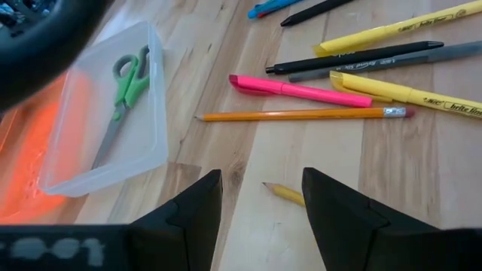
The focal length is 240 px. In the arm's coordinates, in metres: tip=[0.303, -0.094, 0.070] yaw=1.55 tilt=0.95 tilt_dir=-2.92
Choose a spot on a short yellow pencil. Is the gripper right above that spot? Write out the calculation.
Short yellow pencil: pixel (285, 193)
Going straight down, the gripper lands at: (293, 221)
Offset right in the picture ≈ -0.003 m
Offset up in the picture ≈ 0.020 m
Picture right, in the arm's axes = (cos(yaw), sin(yaw)) = (cos(1.55), sin(1.55)) = (0.021, 1.000)
Picture up, in the arm's axes = (-sin(yaw), cos(yaw)) = (-1.000, 0.021)
Move = offset right * picture right + offset up * picture up = -0.003 * (0.021, 1.000) + 0.020 * (-1.000, 0.021) = (-0.020, -0.003) m
New position = tip + move = (0.303, -0.094) + (-0.020, -0.003) = (0.283, -0.097) m
Length of the move = sqrt((-0.020)^2 + (-0.003)^2) = 0.02022 m
Lined up (within 0.02 m)? 0.02022 >= 0.02, so no
